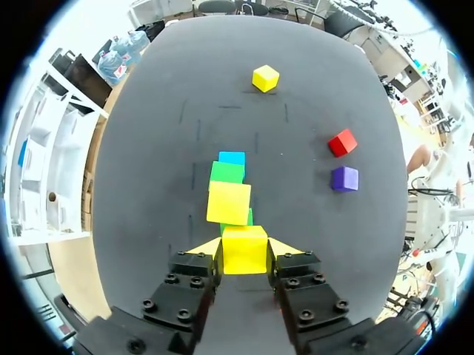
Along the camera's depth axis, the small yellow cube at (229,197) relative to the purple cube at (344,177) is closer.
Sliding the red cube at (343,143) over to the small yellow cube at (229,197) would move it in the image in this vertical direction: down.
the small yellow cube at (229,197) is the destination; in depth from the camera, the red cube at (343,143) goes closer
